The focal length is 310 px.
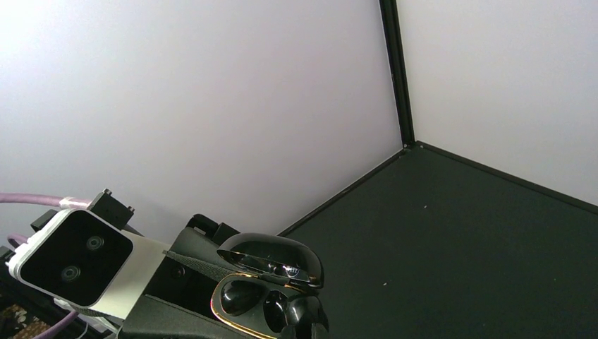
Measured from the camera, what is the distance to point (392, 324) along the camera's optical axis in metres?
0.541

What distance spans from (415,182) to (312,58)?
0.414 meters

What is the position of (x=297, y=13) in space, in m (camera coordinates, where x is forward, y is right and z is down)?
(0.673, 0.005, -0.348)

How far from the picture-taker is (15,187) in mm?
538

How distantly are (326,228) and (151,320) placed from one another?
646mm

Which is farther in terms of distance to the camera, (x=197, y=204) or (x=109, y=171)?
(x=197, y=204)

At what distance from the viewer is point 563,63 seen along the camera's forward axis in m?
0.514

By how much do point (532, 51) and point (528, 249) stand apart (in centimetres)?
36.4

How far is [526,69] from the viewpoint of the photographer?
569mm

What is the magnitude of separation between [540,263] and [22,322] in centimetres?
125.4

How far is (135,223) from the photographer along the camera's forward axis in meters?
0.667

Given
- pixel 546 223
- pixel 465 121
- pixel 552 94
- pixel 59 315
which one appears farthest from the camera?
pixel 465 121

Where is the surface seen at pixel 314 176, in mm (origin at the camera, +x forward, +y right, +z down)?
(864, 54, 16)

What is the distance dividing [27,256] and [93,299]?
38mm

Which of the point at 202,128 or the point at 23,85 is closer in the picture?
the point at 23,85

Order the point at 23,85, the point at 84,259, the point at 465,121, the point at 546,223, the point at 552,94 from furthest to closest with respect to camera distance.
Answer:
the point at 465,121, the point at 546,223, the point at 552,94, the point at 23,85, the point at 84,259

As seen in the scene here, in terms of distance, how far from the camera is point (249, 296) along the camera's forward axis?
0.448 ft

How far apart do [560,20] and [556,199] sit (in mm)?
355

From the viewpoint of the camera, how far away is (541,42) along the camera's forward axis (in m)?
0.525

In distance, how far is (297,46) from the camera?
70.2cm

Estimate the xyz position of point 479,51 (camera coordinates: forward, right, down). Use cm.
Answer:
(63.1, 38.4, -24.9)

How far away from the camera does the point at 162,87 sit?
0.596 meters
